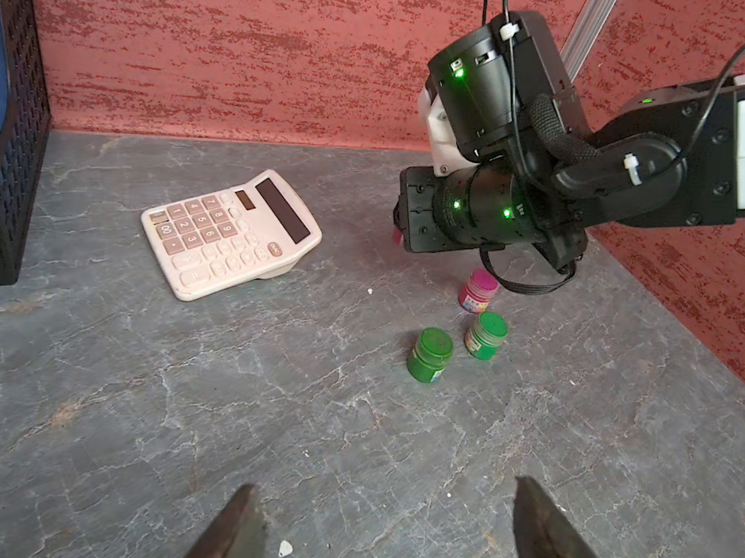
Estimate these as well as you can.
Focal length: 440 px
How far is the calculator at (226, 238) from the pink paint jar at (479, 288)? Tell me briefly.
approx 26.8 centimetres

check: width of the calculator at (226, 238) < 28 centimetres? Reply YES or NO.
YES

